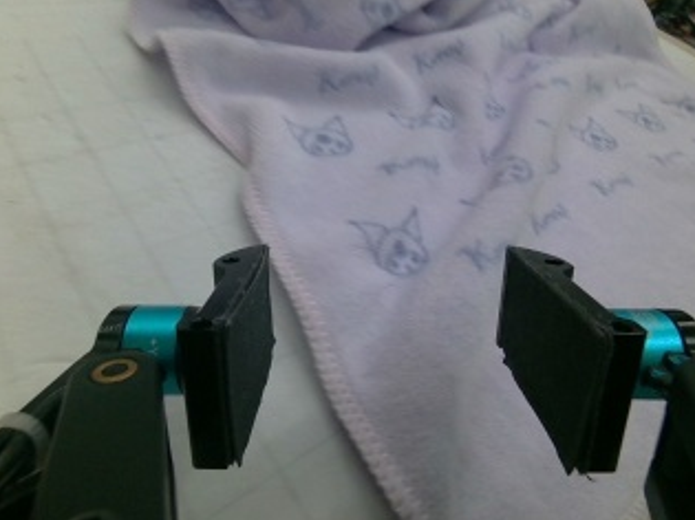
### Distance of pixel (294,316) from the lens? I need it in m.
Approx. 0.13 metres.

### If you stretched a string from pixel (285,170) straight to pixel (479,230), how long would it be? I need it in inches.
Approx. 3 inches.

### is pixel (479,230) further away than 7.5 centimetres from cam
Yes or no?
Yes.

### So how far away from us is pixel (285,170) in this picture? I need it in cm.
Approx. 17 centimetres.

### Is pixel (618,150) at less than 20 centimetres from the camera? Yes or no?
No.

